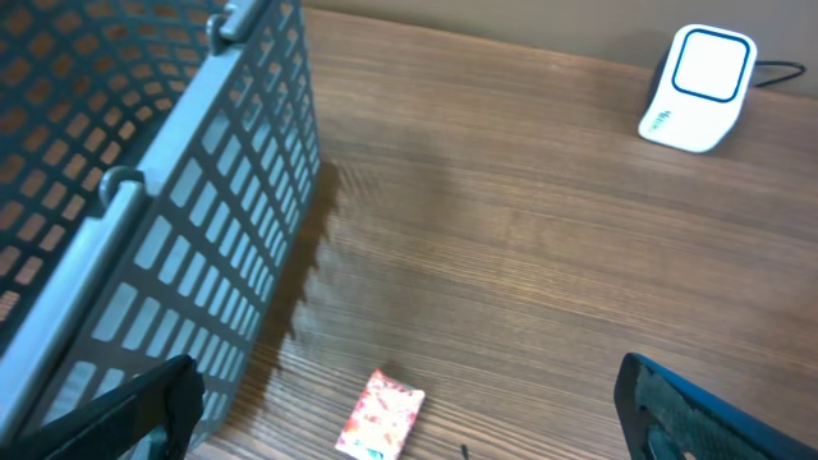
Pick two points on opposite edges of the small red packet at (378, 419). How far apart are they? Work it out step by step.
True size: about 5.1 cm
Endpoints: (354, 407), (408, 434)
Size in the image = sqrt((408 - 354)^2 + (434 - 407)^2) = 60 px
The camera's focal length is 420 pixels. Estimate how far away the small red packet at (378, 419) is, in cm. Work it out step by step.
Distance from the camera = focal length * true size / size in the image = 420 * 5.1 / 60 = 35.7 cm
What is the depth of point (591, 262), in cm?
44.8
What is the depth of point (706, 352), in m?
0.40
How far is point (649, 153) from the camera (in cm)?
51.4
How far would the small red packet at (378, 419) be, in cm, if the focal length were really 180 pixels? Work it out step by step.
Distance from the camera = focal length * true size / size in the image = 180 * 5.1 / 60 = 15.3 cm
